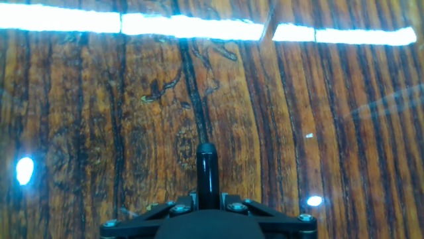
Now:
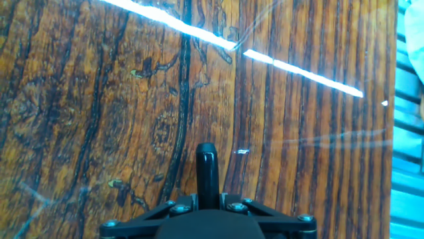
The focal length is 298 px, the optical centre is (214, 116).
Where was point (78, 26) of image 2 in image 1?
[84, 72]
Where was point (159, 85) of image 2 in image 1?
[170, 103]
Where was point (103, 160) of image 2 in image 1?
[137, 187]
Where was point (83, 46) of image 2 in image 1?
[92, 88]
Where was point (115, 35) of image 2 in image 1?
[118, 69]
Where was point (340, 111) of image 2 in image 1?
[374, 72]
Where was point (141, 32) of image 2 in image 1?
[141, 58]
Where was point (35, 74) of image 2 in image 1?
[58, 125]
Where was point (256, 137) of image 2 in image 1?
[283, 127]
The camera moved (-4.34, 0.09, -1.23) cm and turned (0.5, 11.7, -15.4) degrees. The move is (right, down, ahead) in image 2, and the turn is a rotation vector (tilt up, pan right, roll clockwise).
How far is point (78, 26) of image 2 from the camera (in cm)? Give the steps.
Same point in image 1: (84, 72)
Lens distortion: small
Without the rotation = (84, 72) rotated by (-0.5, -11.7, 15.4) degrees = (23, 24)
Disparity in x = 23 - 78 = -55 px
Pixels from centre = 23 - 214 = -191 px
Depth = (focal length · move right - pixels from centre · move ahead) / disparity = (298 · (-4.34) - (-191) · (-1.23)) / (-55) = (-1293.32 - 234.93) / (-55) = -1528.25 / (-55) = 27.8 cm
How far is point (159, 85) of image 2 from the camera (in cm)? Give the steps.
Same point in image 1: (170, 103)
Lens distortion: small
Without the rotation = (170, 103) rotated by (-0.5, -11.7, 15.4) degrees = (111, 85)
Disparity in x = 111 - 159 = -48 px
Pixels from centre = 111 - 214 = -103 px
Depth = (focal length · move right - pixels from centre · move ahead) / disparity = (298 · (-4.34) - (-103) · (-1.23)) / (-48) = (-1293.32 - 126.69) / (-48) = -1420.01 / (-48) = 29.6 cm
